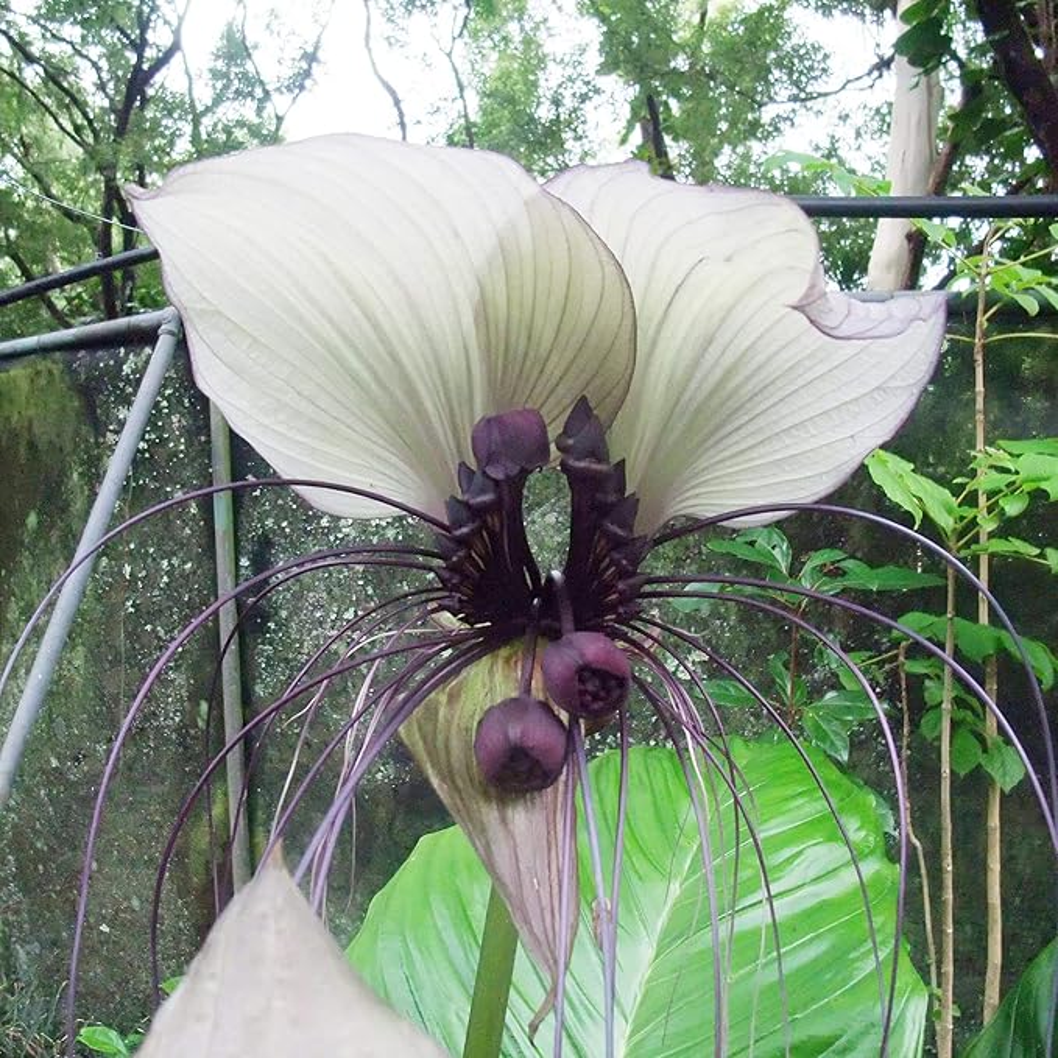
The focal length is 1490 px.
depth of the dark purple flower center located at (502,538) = 49.4 cm
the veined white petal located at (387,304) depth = 46.3 cm
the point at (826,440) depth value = 49.2 cm
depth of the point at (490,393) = 48.6 cm
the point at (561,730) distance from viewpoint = 46.4 cm
